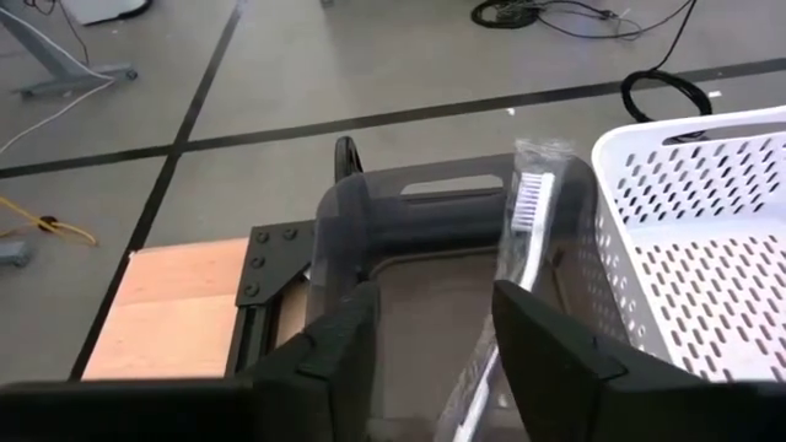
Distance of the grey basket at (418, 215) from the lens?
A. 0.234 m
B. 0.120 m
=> A. 0.234 m
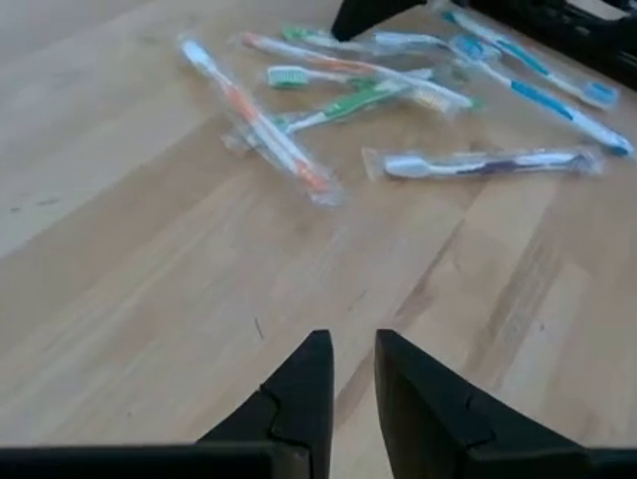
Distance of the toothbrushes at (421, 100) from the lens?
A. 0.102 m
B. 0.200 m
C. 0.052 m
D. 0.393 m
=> D. 0.393 m
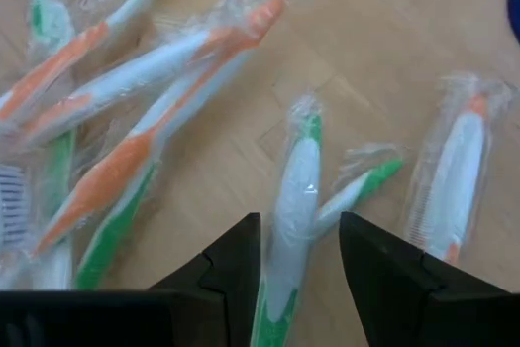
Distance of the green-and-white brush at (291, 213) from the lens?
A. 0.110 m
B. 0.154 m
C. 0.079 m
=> A. 0.110 m
